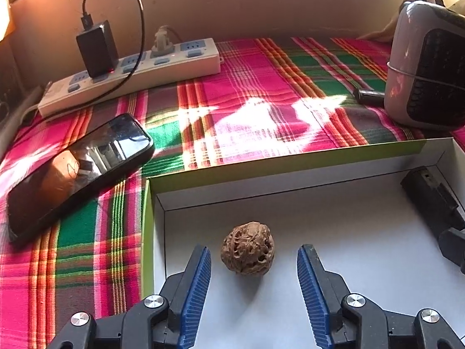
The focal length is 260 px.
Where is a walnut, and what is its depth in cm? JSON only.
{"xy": [247, 252], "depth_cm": 12.4}
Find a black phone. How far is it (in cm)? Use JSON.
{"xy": [97, 161], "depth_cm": 18.8}
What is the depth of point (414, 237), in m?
0.153
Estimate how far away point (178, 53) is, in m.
0.283
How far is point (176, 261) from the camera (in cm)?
14.6
